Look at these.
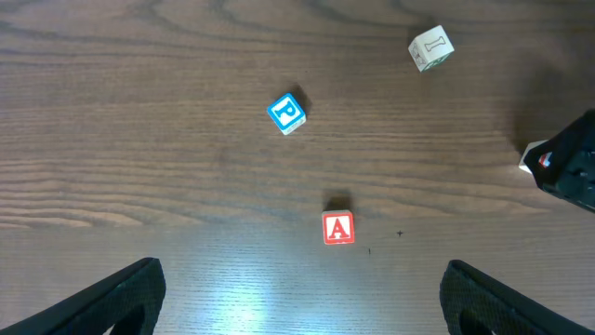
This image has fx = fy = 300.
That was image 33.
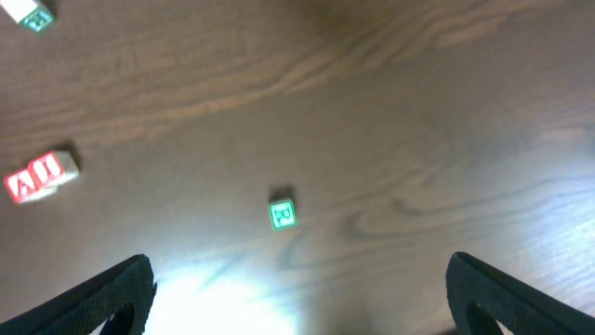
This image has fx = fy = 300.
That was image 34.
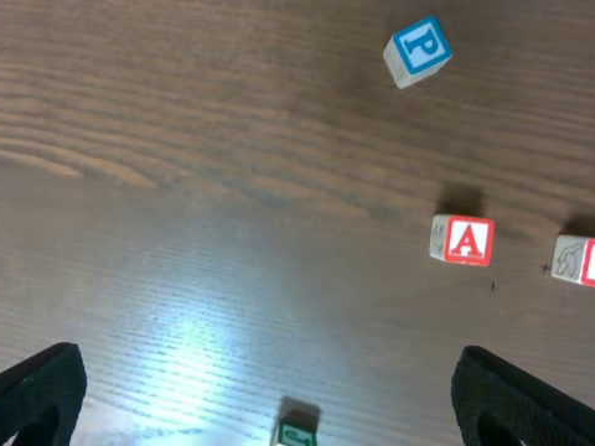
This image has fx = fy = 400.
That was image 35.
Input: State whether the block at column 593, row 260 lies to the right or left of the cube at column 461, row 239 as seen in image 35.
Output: right
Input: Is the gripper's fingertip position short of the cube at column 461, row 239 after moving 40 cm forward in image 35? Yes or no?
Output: No
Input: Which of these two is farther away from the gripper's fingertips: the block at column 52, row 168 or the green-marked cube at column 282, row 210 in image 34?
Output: block
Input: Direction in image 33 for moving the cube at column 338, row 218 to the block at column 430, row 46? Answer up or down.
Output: up
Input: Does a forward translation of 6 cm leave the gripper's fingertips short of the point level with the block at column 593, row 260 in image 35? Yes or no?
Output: Yes
